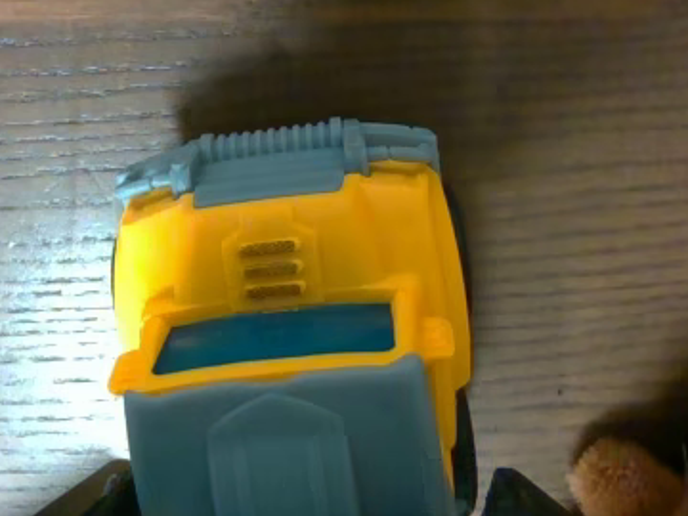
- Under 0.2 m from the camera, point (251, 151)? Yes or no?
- Yes.
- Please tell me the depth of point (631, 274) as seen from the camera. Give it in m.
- 0.141 m.
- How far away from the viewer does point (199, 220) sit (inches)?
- 3.4 in, roughly.
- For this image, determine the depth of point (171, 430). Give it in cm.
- About 7.3 cm.
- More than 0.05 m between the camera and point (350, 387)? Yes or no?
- Yes.
